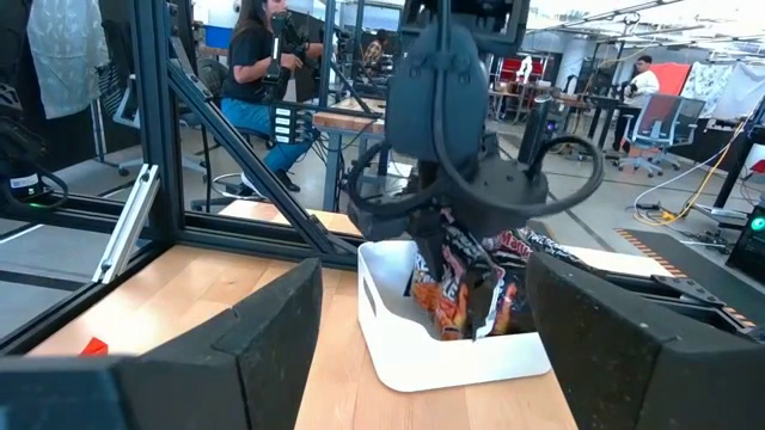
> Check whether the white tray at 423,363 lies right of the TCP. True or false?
true
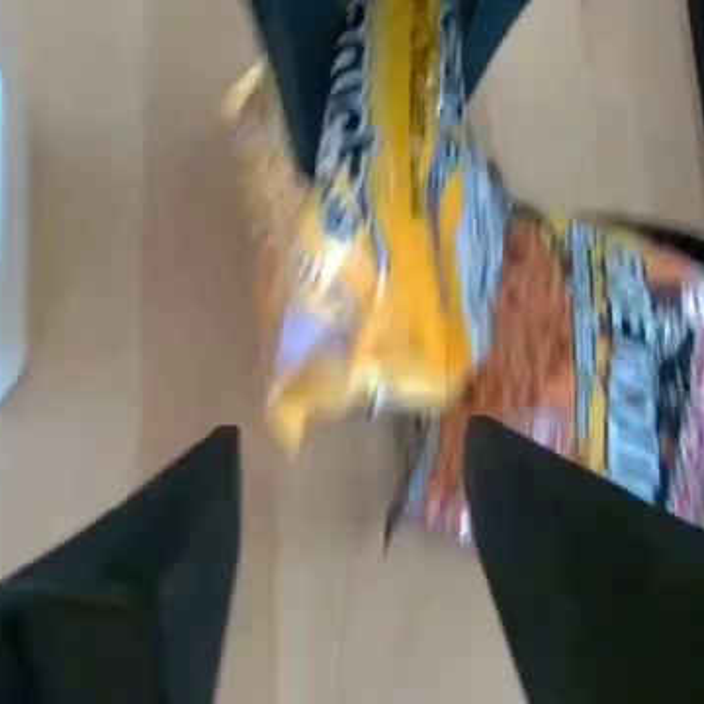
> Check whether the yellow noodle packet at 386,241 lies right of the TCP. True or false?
true
